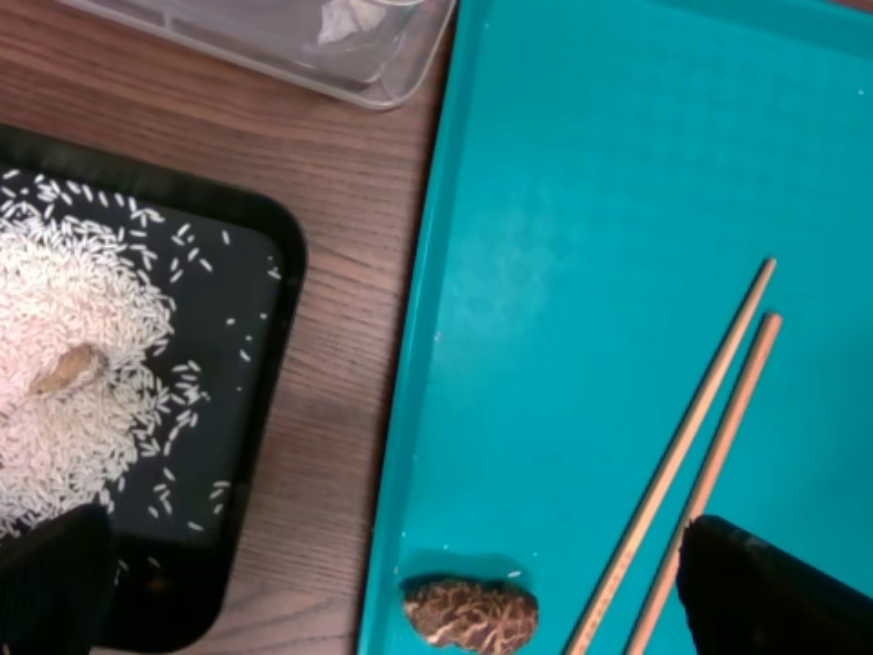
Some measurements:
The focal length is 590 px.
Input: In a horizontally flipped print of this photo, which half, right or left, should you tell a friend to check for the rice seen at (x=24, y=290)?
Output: right
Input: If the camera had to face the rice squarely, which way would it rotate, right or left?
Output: left
